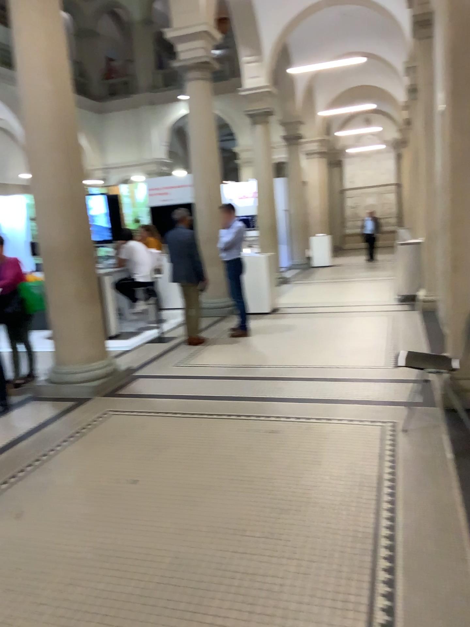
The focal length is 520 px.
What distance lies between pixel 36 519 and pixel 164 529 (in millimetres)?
753

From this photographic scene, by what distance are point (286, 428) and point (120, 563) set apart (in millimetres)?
1723

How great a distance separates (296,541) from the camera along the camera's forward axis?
2451mm

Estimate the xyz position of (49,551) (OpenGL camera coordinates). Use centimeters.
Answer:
(-92, -118, -255)

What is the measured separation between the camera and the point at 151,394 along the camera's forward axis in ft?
15.9

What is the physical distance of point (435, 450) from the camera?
325cm

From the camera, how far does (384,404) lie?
4.16 m

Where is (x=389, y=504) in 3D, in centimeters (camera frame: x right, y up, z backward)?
(80, -100, -270)

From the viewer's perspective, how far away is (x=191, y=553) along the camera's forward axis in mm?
2430

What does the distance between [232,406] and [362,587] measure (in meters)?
2.37

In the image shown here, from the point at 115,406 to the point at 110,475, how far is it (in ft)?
4.31

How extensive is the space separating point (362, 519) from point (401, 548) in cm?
28

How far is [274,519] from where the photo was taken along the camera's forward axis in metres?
2.65

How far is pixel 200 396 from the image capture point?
4.71 m

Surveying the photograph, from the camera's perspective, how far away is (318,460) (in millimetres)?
3270

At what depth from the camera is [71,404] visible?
4695 mm

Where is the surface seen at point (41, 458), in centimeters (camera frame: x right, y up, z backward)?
(-136, -102, -362)
